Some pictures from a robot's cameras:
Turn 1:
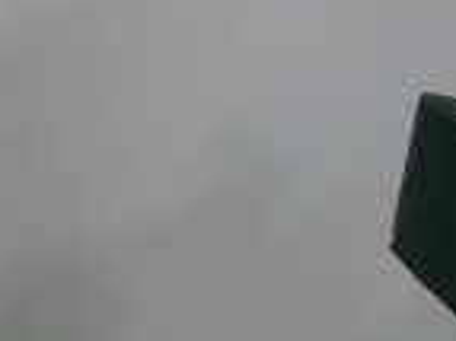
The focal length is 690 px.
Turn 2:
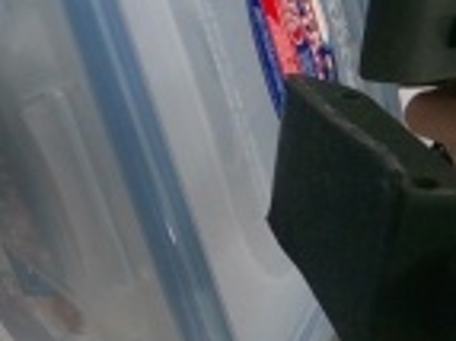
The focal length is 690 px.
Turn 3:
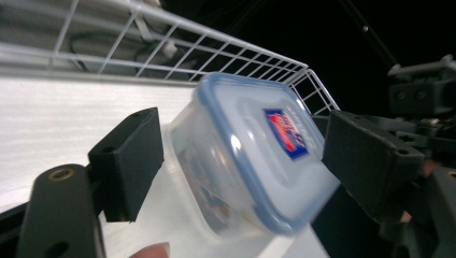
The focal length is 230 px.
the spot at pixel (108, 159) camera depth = 7 cm
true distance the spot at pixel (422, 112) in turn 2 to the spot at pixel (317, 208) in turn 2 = 15 cm
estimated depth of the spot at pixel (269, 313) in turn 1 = 15 cm
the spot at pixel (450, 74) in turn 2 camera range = 17 cm
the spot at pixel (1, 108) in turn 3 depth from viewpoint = 25 cm
